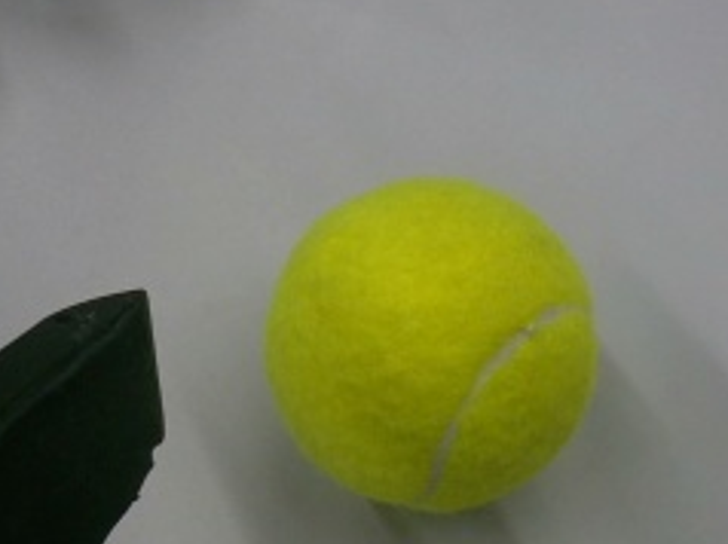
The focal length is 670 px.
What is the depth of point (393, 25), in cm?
23.6
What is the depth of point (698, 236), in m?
0.192
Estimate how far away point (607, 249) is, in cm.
18.9
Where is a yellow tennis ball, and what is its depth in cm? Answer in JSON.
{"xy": [432, 343], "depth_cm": 10.5}
